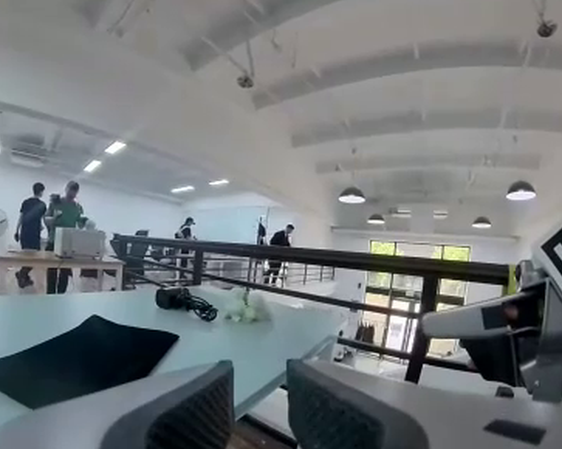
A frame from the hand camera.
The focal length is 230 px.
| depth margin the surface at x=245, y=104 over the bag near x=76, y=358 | 147 inches |
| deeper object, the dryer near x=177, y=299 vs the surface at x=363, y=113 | the surface at x=363, y=113 |
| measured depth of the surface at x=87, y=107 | 75 inches |
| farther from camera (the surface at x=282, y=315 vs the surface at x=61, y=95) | the surface at x=61, y=95 |
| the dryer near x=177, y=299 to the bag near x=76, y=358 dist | 16 inches |
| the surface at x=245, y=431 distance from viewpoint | 37 inches |
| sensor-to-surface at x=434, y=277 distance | 33 inches |
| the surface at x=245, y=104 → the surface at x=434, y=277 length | 163 inches |
